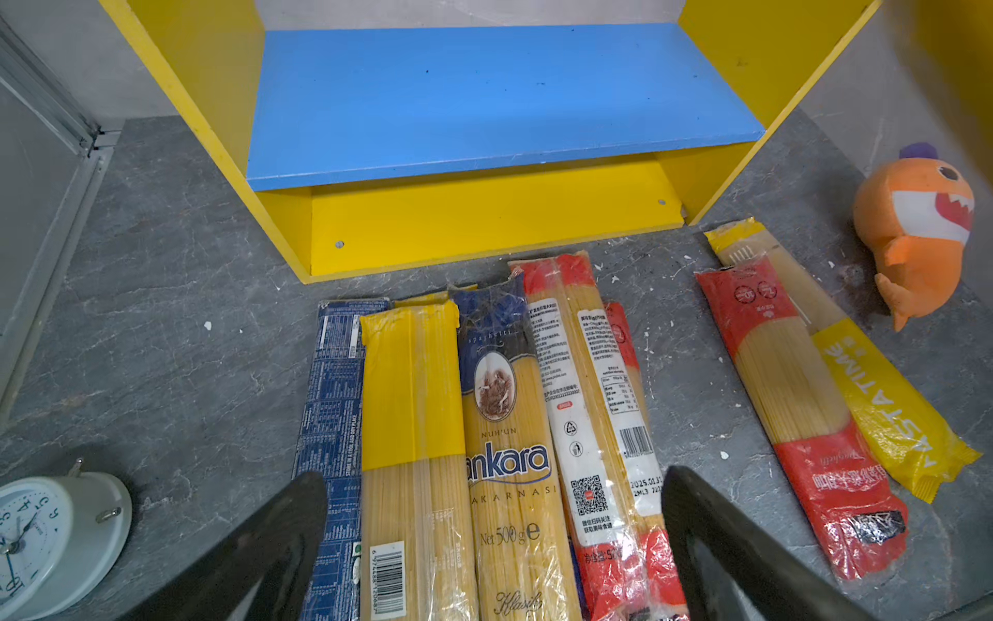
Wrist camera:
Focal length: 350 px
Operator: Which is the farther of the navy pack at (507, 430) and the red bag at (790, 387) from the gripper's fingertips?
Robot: the red bag
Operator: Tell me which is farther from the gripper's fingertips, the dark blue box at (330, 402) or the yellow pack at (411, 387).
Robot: the dark blue box
